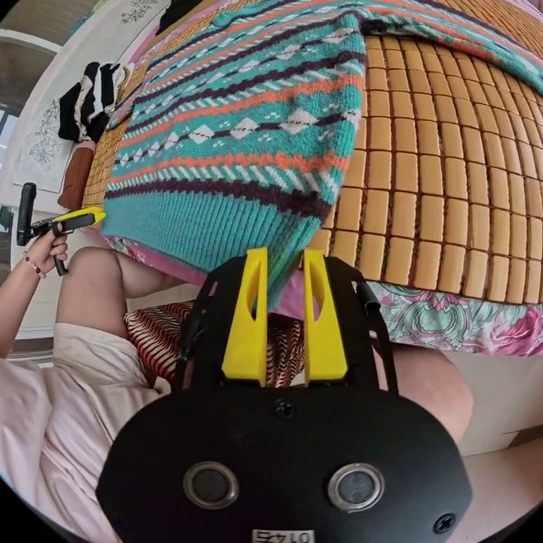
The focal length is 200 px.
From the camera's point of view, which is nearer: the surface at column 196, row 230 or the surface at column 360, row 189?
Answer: the surface at column 360, row 189
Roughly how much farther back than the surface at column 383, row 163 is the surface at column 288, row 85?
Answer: 3.3 cm
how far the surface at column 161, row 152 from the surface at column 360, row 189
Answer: 38.6 cm
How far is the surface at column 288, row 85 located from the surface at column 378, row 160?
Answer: 16.9 cm
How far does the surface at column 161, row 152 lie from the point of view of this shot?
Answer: 33.7 cm
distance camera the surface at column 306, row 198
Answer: 19.3 cm
